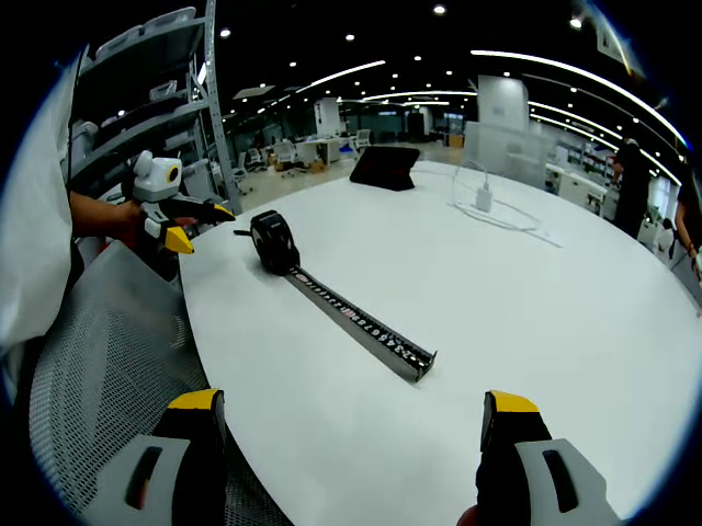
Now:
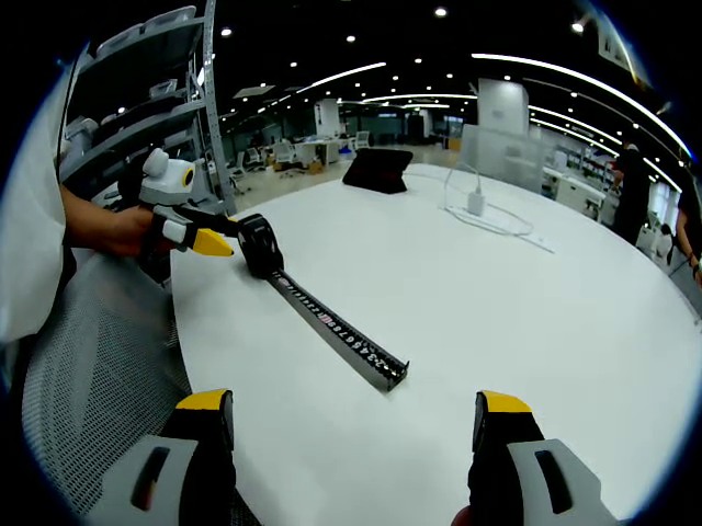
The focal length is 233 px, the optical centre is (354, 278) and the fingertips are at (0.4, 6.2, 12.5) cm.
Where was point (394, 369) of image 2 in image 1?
[421, 360]
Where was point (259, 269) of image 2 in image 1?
[275, 265]
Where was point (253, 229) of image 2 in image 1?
[269, 225]
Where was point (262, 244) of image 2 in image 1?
[279, 241]
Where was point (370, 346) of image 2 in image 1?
[396, 338]
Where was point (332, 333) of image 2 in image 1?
[357, 327]
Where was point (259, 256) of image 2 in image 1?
[274, 253]
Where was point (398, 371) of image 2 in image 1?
[426, 361]
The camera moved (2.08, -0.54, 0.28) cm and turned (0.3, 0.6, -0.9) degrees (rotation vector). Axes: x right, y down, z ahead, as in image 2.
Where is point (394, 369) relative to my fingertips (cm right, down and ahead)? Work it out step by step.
In image 1: (421, 360)
Lens distortion: too large to triangulate
Depth ≈ 18.3 cm
Right of the camera ≈ 3.4 cm
Down from the camera ≈ 7.7 cm
Offset = (right, down, depth) − fingertips = (3.4, 7.7, 18.3) − (0.4, 6.2, 12.5) = (3.0, 1.5, 5.8) cm
Is that point where the fingertips would close? no
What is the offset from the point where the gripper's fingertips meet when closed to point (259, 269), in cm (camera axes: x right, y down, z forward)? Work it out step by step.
In image 1: (275, 265)
Lens distortion: too large to triangulate
Depth ≈ 32.2 cm
Right of the camera ≈ -14.0 cm
Down from the camera ≈ -1.3 cm
Offset = (right, down, depth) − fingertips = (-14.0, -1.3, 32.2) − (0.4, 6.2, 12.5) = (-14.4, -7.5, 19.7) cm
Is that point where the fingertips would close? no
